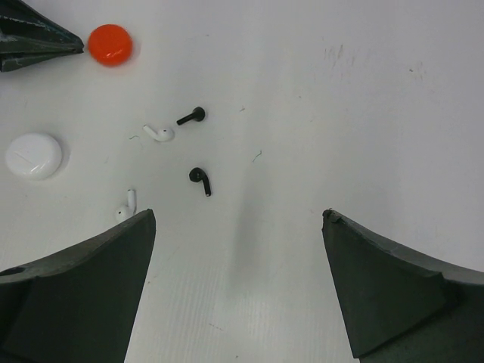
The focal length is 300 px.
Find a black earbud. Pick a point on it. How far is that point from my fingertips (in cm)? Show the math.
Where the fingertips would meet: pixel (238, 215), depth ≈ 14.9 cm
Black earbud: pixel (197, 175), depth ≈ 30.3 cm
Forward = object depth - fingertip depth = 30.3 - 14.9 = 15.4 cm
Right of the fingertips ≈ -4.3 cm
Down from the fingertips ≈ -2.4 cm
Distance = sqrt(forward^2 + right^2 + down^2) = sqrt(15.4^2 + (-4.3)^2 + (-2.4)^2) = 16.2 cm
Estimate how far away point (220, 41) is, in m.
0.359
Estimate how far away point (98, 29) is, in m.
0.323
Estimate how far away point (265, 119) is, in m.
0.338
